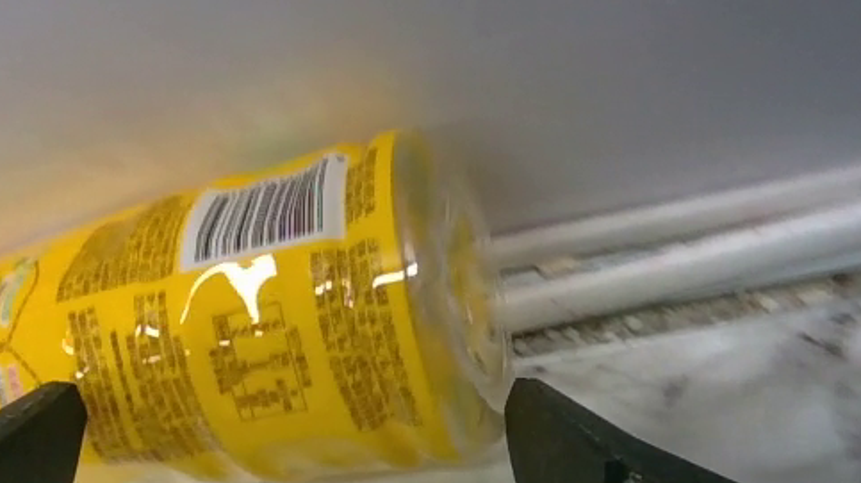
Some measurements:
<question>Measuring in pixels up from the bottom edge of the photo, is the bottle @ column 262, row 314 at a greater height than the label @ column 277, row 214?
a. yes
b. no</question>
<answer>b.</answer>
<question>Measuring distance in pixels from the image's bottom edge, which of the label @ column 277, row 214 or the bottle @ column 262, row 314 is farther?
a. the label
b. the bottle</question>
<answer>a.</answer>
